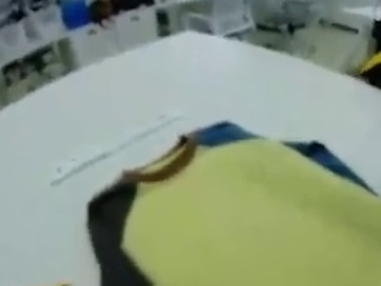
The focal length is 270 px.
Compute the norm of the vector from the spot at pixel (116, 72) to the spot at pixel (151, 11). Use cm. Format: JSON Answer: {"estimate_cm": 172.1}
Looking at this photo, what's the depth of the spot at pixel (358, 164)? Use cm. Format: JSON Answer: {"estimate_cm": 37.6}
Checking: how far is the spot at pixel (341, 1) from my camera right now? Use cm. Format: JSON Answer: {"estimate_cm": 364.2}
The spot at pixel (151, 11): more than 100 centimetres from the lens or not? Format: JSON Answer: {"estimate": true}
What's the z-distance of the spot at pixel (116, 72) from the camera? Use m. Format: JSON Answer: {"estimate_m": 0.846}
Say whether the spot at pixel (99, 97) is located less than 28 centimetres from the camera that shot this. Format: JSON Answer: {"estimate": false}
